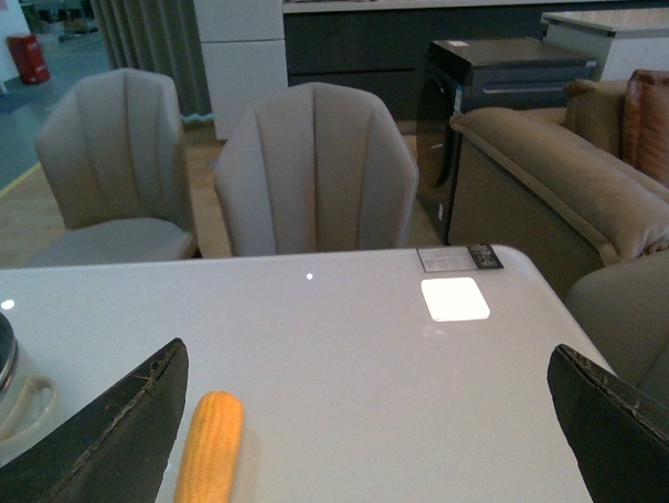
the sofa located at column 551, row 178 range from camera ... 46.3in
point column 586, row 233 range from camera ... 40.6in
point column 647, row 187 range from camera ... 41.5in
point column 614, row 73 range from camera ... 67.6in
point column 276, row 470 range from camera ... 16.9in
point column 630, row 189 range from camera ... 40.0in
